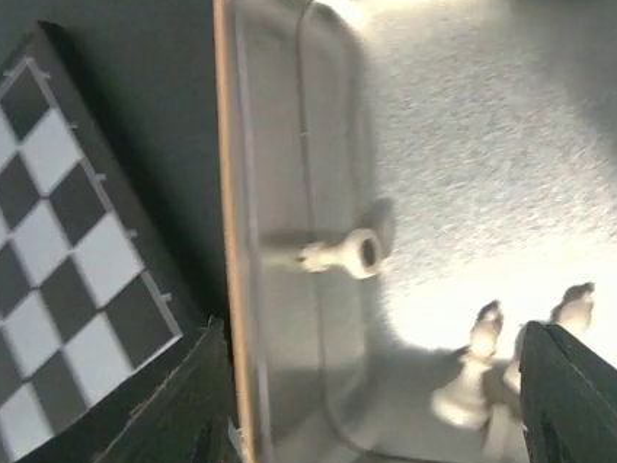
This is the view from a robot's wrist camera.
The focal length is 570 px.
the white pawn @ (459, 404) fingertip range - 10.6 cm.
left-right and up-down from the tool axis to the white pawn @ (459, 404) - 2.9 cm to the right and 8.2 cm down.
